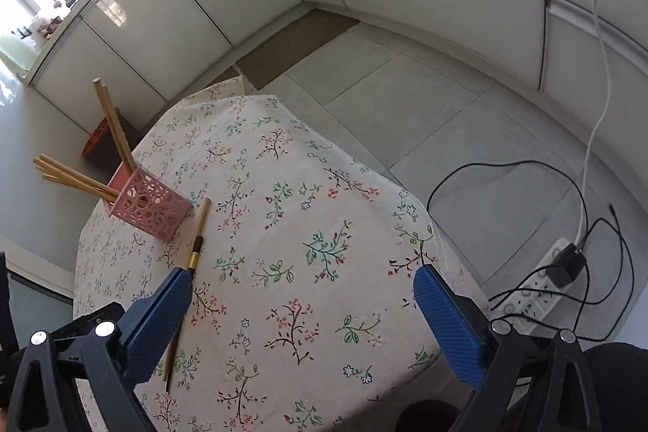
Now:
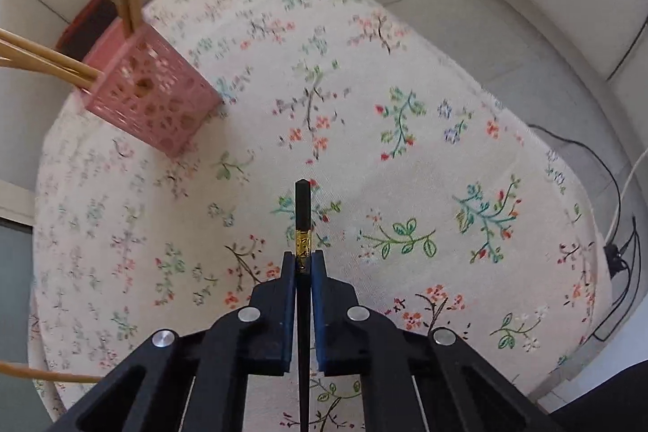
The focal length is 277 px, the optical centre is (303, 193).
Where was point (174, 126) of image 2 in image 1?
[164, 223]
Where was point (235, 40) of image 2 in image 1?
[200, 163]
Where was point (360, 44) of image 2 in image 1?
[263, 156]
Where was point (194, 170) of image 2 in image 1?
[177, 249]
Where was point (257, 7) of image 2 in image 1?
[213, 136]
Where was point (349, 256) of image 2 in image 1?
[248, 287]
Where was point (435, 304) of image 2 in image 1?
[294, 311]
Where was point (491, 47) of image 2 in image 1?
[430, 104]
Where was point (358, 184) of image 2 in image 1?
[253, 246]
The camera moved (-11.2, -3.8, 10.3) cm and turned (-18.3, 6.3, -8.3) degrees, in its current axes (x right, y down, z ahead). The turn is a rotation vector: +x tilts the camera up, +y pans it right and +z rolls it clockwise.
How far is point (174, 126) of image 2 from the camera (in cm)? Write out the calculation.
Same point in image 1: (164, 223)
Lens distortion: too large to triangulate
Depth by eye ≈ 19.6 cm
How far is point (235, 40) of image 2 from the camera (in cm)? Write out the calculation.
Same point in image 1: (200, 163)
Lens distortion: too large to triangulate
Depth by eye ≈ 23.4 cm
